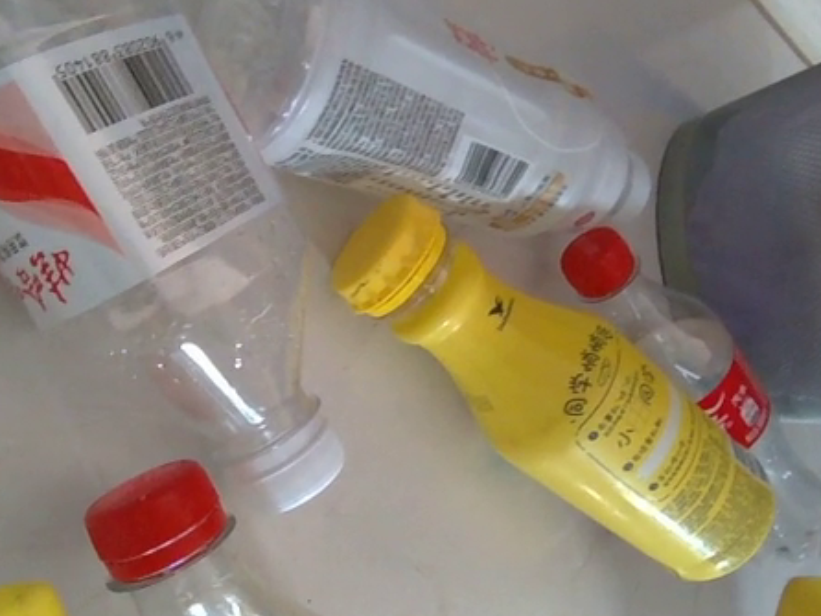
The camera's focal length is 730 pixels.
If an opening were sized for the red cap seen at (162,515) but the yellow bottle seen at (567,399) needed to pass through, would it be too wide or too narrow?
Answer: too narrow
Suppose the yellow bottle seen at (567,399) is pushed on its left side, camera view. Does it slide toward the white label seen at (94,166)?
Answer: no
If the red cap seen at (162,515) should be pushed away from the red label seen at (740,405), do the fingers go on its left or right side in the camera image?
Answer: right
If the red cap seen at (162,515) is towed to the right on screen, is it being pulled toward the yellow bottle seen at (567,399)?
Answer: yes
If the camera panned left, would the red label seen at (740,405)'s distance from the centre of the view grow?
Answer: yes
After turning the picture upside down, would the red cap seen at (162,515) end up nearer the bottom edge than the red label seen at (740,405)?
Answer: no
